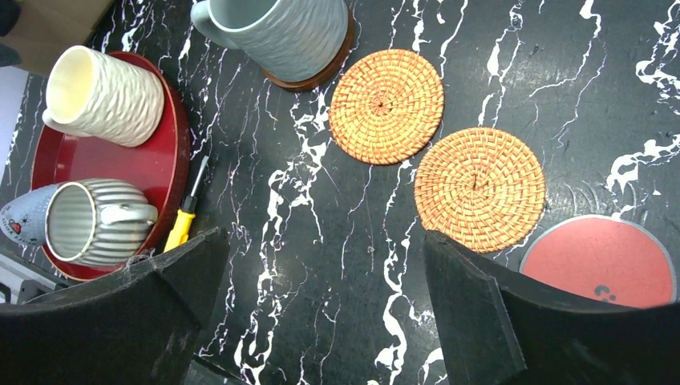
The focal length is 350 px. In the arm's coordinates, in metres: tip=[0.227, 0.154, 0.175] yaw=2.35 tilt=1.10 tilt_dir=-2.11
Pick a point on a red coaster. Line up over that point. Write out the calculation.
Red coaster: at (596, 257)
Spot straight below the gripper: (414, 246)
Error right in the picture ≈ 0.127 m
Error up in the picture ≈ -0.011 m
Picture right, in the arm's axes = (cos(yaw), sin(yaw)) = (cos(2.35), sin(2.35)) = (-0.703, 0.711)
Picture up, in the arm's axes = (-sin(yaw), cos(yaw)) = (-0.711, -0.703)
Move = error right × picture right + error up × picture up = 0.127 × (-0.703, 0.711) + (-0.011) × (-0.711, -0.703) = (-0.081, 0.098) m
New position = tip + move = (0.227, 0.154) + (-0.081, 0.098) = (0.146, 0.252) m
Distance to move = √((-0.081)² + 0.098²) = 0.127 m
Lined up before moving (within 0.02 m)? 0.127 ≥ 0.02, so no
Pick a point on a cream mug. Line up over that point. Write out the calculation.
Cream mug: at (105, 99)
Spot straight below the gripper: (414, 246)
Error right in the picture ≈ -0.304 m
Error up in the picture ≈ 0.160 m
Picture right, in the arm's axes = (cos(yaw), sin(yaw)) = (cos(2.35), sin(2.35)) = (-0.703, 0.711)
Picture up, in the arm's axes = (-sin(yaw), cos(yaw)) = (-0.711, -0.703)
Move = error right × picture right + error up × picture up = -0.304 × (-0.703, 0.711) + 0.160 × (-0.711, -0.703) = (0.100, -0.329) m
New position = tip + move = (0.227, 0.154) + (0.100, -0.329) = (0.327, -0.175) m
Distance to move = √(0.100² + (-0.329)²) = 0.344 m
Lined up before moving (within 0.02 m)? 0.344 ≥ 0.02, so no
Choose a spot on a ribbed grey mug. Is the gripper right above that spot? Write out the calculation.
Ribbed grey mug: at (103, 216)
Spot straight below the gripper: (414, 246)
Error right in the picture ≈ -0.296 m
Error up in the picture ≈ 0.034 m
Picture right, in the arm's axes = (cos(yaw), sin(yaw)) = (cos(2.35), sin(2.35)) = (-0.703, 0.711)
Picture up, in the arm's axes = (-sin(yaw), cos(yaw)) = (-0.711, -0.703)
Move = error right × picture right + error up × picture up = -0.296 × (-0.703, 0.711) + 0.034 × (-0.711, -0.703) = (0.184, -0.234) m
New position = tip + move = (0.227, 0.154) + (0.184, -0.234) = (0.411, -0.080) m
Distance to move = √(0.184² + (-0.234)²) = 0.298 m
Lined up (within 0.02 m)? 0.298 ≥ 0.02, so no
